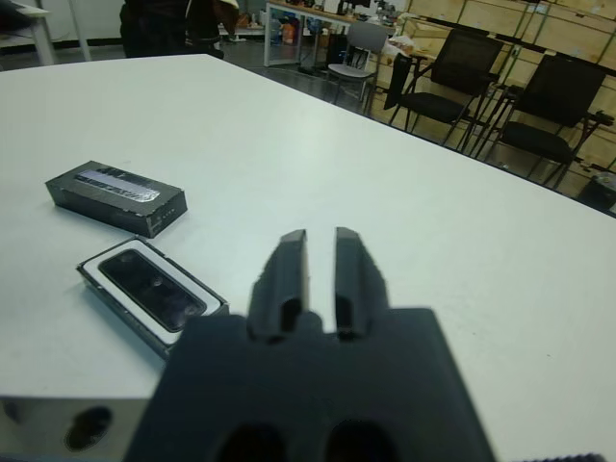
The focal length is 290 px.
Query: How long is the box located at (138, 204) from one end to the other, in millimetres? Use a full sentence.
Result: In the real world, the longest dimension of the box located at (138, 204) is about 117 millimetres.
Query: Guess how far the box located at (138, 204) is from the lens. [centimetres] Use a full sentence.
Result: The camera is separated from the box located at (138, 204) by 25.9 centimetres.
